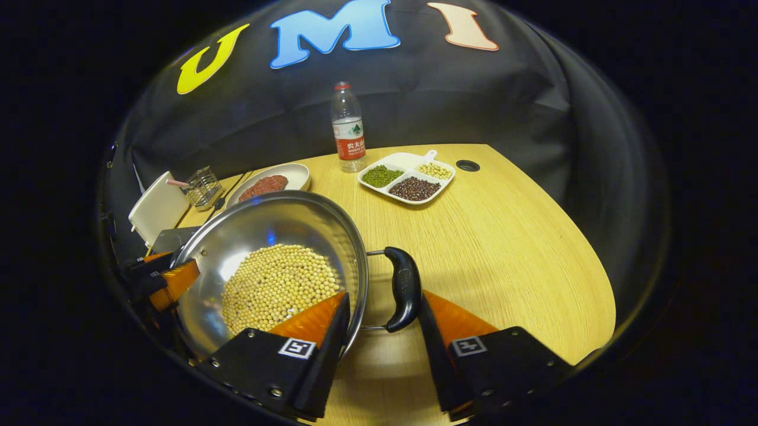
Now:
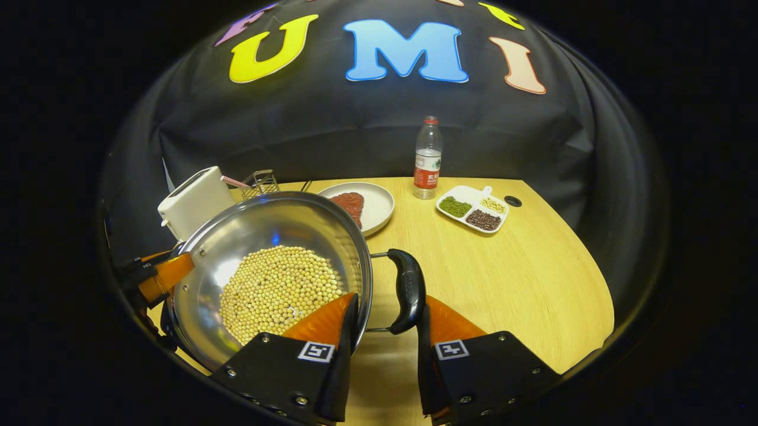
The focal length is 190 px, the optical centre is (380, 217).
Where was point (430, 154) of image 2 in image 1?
[345, 121]
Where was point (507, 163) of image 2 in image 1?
[462, 126]
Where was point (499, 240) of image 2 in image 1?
[434, 212]
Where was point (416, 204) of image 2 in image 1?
[340, 179]
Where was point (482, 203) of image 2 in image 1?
[419, 169]
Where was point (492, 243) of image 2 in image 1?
[423, 216]
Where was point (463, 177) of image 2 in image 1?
[409, 145]
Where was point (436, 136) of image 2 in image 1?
[350, 101]
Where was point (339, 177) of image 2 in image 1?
[276, 163]
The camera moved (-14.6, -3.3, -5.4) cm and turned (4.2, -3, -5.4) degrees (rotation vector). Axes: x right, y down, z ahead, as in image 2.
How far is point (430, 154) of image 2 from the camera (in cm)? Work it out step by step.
In image 1: (345, 121)
Lens distortion: too large to triangulate
Depth by eye ≈ 40.1 cm
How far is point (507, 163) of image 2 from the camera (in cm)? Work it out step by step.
In image 1: (462, 126)
Lens distortion: too large to triangulate
Depth by eye ≈ 52.2 cm
